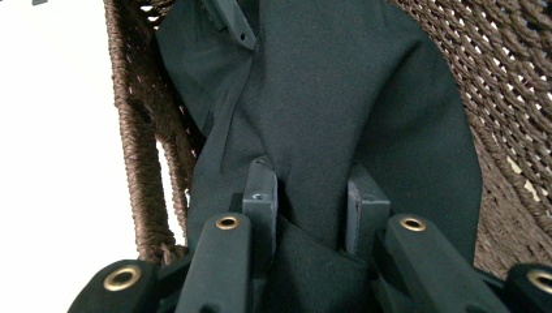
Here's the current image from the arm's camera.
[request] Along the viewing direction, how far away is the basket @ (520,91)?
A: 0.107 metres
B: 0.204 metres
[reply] B: 0.204 metres
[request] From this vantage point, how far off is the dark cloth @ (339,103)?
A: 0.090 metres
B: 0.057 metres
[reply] A: 0.090 metres
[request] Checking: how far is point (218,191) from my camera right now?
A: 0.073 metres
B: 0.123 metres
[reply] B: 0.123 metres
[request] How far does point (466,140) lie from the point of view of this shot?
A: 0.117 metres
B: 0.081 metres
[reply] A: 0.117 metres
